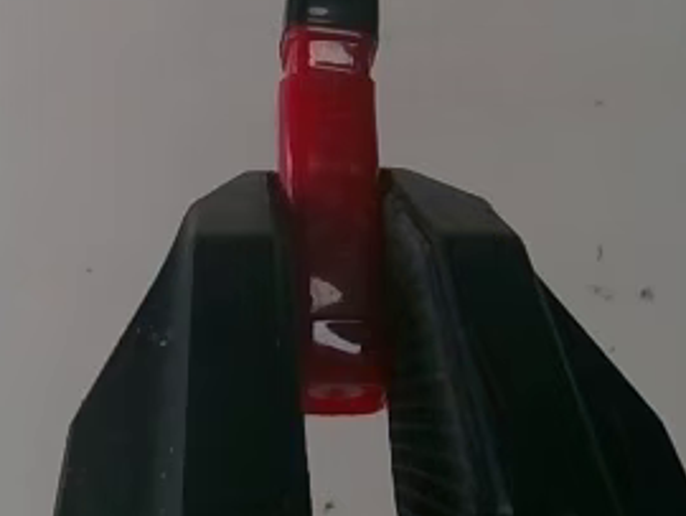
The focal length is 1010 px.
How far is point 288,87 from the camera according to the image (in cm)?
10.1

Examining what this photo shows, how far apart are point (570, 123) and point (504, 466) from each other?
12.8 centimetres

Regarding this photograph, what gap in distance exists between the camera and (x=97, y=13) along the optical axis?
219mm

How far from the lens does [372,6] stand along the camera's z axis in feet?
0.344

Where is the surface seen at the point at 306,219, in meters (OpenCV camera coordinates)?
(-0.004, -0.004, 0.096)

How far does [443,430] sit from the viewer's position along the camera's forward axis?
0.072 m

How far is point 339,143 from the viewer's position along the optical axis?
0.323 feet

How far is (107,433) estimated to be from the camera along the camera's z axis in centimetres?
6.6

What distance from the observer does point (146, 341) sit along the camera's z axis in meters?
0.073

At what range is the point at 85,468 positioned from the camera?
0.213 ft

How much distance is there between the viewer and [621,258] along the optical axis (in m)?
0.171

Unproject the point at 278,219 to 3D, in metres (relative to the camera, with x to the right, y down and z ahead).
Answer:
(-0.005, -0.003, 0.084)

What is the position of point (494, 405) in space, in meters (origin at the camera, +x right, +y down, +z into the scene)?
(0.010, 0.009, 0.068)

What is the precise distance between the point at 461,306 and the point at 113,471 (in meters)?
0.027
